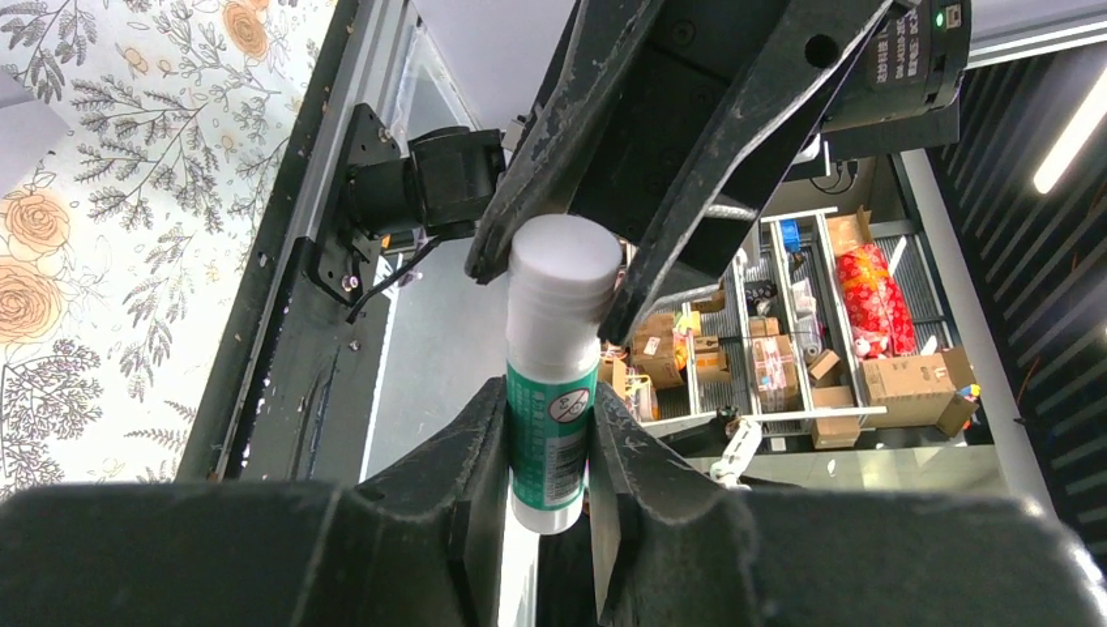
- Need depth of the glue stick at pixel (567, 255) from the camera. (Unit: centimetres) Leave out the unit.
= 9.9
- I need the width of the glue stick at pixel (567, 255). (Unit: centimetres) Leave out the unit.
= 1.8
